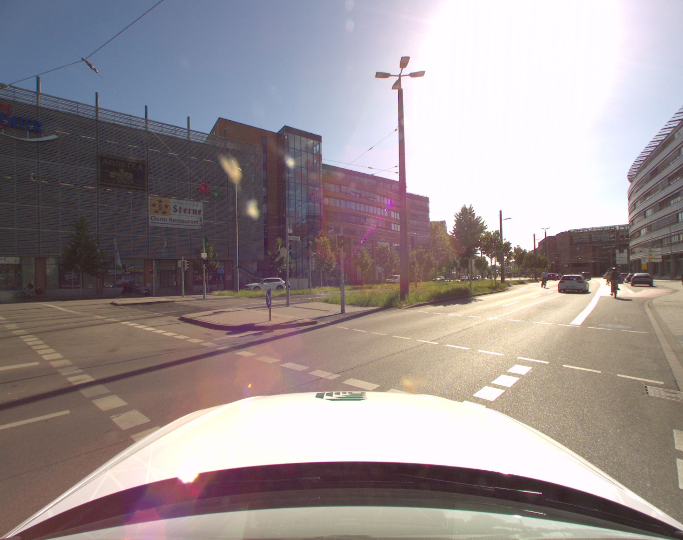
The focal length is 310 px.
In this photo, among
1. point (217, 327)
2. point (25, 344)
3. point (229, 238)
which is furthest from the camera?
point (229, 238)

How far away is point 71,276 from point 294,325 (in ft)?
137

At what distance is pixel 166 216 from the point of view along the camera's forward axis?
42.6 m

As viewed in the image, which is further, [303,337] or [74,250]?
[74,250]

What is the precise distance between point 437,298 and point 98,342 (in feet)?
48.7

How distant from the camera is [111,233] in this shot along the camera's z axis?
38959 millimetres

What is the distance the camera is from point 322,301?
18330 millimetres

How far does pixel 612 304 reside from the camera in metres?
14.8

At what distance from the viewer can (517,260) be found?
5198 centimetres

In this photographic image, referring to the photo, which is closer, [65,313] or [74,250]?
[65,313]

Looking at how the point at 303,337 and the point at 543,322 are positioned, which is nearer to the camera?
the point at 303,337

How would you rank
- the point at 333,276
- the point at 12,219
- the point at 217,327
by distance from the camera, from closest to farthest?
the point at 217,327 → the point at 12,219 → the point at 333,276

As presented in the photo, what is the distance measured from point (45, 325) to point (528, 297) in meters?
23.7

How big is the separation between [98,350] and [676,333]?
1345cm

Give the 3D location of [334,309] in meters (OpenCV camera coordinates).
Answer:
(-0.32, 1.72, 13.44)

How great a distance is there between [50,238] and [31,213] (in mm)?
3065

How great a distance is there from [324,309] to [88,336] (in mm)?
8155

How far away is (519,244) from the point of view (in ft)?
170

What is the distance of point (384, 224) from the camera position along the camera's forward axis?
78355mm

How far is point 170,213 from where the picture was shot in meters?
42.9

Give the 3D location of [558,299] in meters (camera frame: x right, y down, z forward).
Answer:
(12.23, 1.65, 17.61)

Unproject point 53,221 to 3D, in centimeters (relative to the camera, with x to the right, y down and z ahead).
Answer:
(-3380, -559, 3566)

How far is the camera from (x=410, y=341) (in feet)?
23.7
